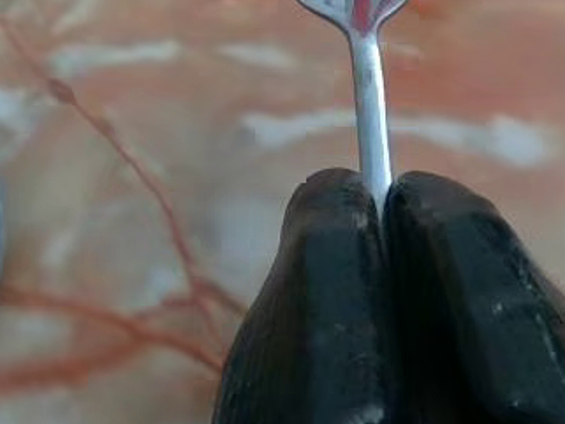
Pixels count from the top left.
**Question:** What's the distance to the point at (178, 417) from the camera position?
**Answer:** About 5.4 in

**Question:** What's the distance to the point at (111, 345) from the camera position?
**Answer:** About 5.8 in

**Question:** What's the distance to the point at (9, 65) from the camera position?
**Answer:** About 8.1 in

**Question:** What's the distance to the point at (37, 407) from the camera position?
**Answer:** About 5.6 in

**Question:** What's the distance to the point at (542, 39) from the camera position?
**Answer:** About 7.3 in

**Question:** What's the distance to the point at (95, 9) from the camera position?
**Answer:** About 8.5 in

